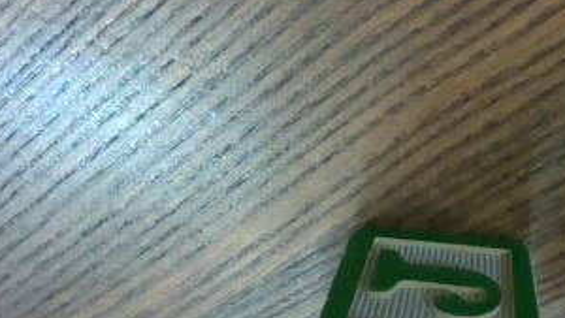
Operator: Between the surface at x=209, y=309 and the surface at x=375, y=159, which is nearer the lens?
A: the surface at x=209, y=309 B: the surface at x=375, y=159
Robot: B
Operator: Is the surface at x=290, y=61 further back in the scene than the surface at x=23, y=153?
A: Yes B: No
Robot: B
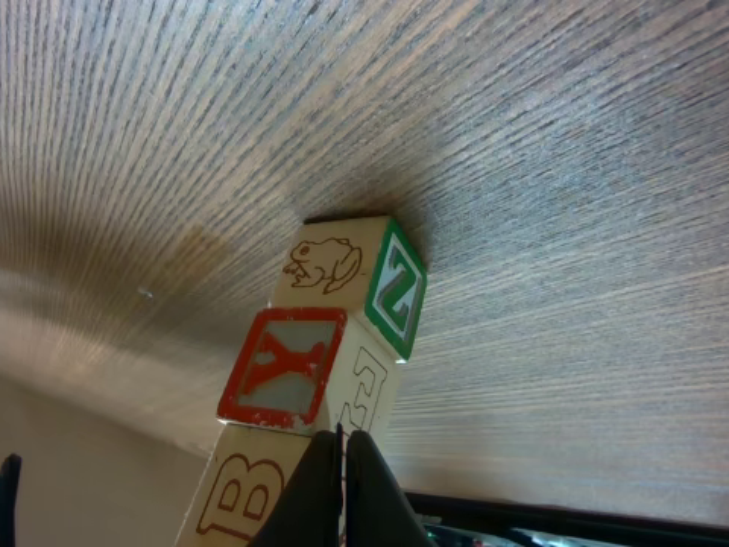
Operator: Between the surface at x=28, y=400 and the surface at x=189, y=224, which is nearer the lens?
A: the surface at x=28, y=400 B: the surface at x=189, y=224
Robot: B
Operator: Is the surface at x=608, y=412 further back in the scene than the surface at x=714, y=108?
A: Yes B: No
Robot: A
